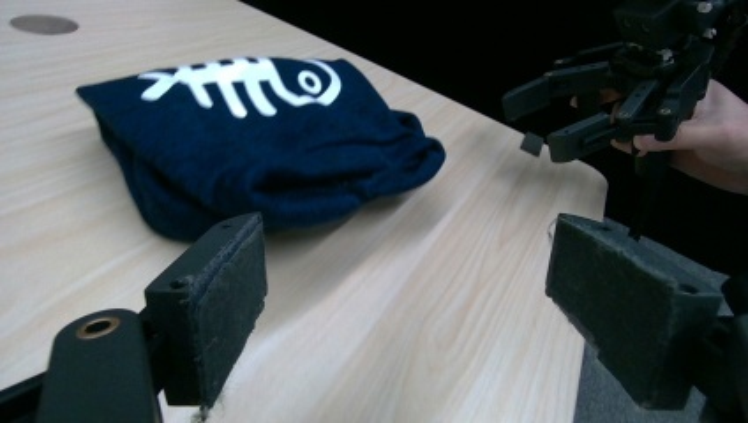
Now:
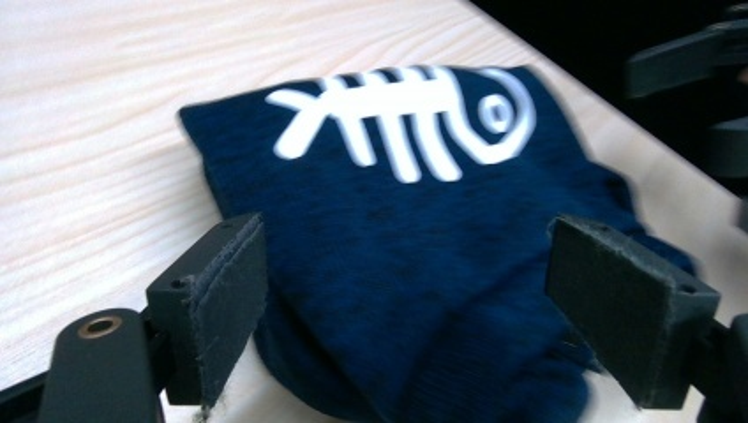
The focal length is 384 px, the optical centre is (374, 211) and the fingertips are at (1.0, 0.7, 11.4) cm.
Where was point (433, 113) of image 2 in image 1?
[257, 80]
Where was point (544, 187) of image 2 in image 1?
[349, 120]
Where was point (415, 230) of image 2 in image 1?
[242, 138]
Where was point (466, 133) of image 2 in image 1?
[282, 90]
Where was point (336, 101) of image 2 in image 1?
[185, 75]
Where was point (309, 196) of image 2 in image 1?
[165, 120]
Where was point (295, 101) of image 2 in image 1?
[156, 76]
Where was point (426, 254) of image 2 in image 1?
[248, 148]
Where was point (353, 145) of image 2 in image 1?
[198, 97]
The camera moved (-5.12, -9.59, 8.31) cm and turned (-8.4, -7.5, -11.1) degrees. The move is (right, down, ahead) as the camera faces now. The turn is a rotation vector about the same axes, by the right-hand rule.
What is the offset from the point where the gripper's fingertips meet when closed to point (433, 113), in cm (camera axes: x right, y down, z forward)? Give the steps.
In image 1: (257, 80)
Lens distortion: small
Corrected for the turn = (257, 80) rotated by (8.4, 7.5, 11.1) degrees = (338, 2)
Parallax in y = 2 - 113 = -111 px
Pixels from centre = 2 - 211 = -209 px
Depth = (focal length * move down - pixels from centre * move ahead) / parallax = (384 * (-9.59) - (-209) * 8.31) / (-111) = (-3682.56 - (-1736.79)) / (-111) = -1945.77 / (-111) = 17.5 cm
Right of the camera = (x - centre x) * depth / focal length = (433 - 374) * 17.5 / 384 = 2.7 cm
Down from the camera = (y - centre y) * depth / focal length = (113 - 211) * 17.5 / 384 = -4.5 cm
From the fingertips = (right, down, depth) - fingertips = (2.7, -4.5, 17.5) - (1.0, 0.7, 11.4) = (1.7, -5.2, 6.1) cm
Between the fingers? no
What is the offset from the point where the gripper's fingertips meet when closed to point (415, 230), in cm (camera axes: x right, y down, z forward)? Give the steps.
In image 1: (242, 138)
Lens distortion: small
Corrected for the turn = (242, 138) rotated by (8.4, 7.5, 11.1) degrees = (313, 61)
Parallax in y = 61 - 230 = -169 px
Pixels from centre = 61 - 211 = -150 px
Depth = (focal length * move down - pixels from centre * move ahead) / parallax = (384 * (-9.59) - (-150) * 8.31) / (-169) = (-3682.56 - (-1246.5)) / (-169) = -2436.06 / (-169) = 14.4 cm
Right of the camera = (x - centre x) * depth / focal length = (415 - 374) * 14.4 / 384 = 1.5 cm
Down from the camera = (y - centre y) * depth / focal length = (230 - 211) * 14.4 / 384 = 0.7 cm
From the fingertips = (right, down, depth) - fingertips = (1.5, 0.7, 14.4) - (1.0, 0.7, 11.4) = (0.5, 0.0, 3.0) cm
Between the fingers? no
